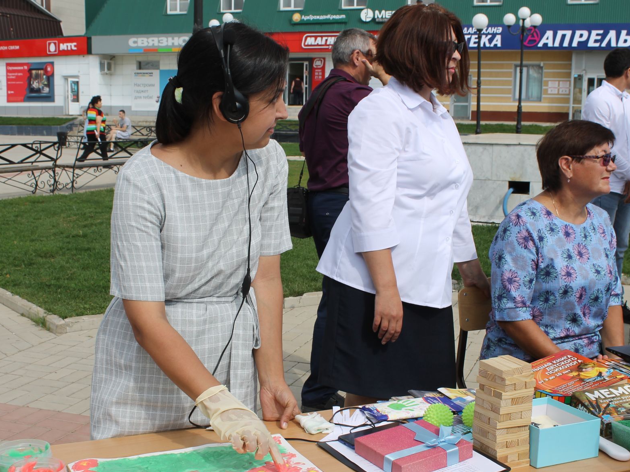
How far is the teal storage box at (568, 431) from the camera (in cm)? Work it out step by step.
Edges: (529, 429), (600, 429)
Physical size ≈ 18.7 cm
Apparent size = 600 - 529 = 71 px
Focal length ≈ 730 px
Depth = focal length × physical size / apparent size = 730 × 18.7 / 71 = 192.3 cm
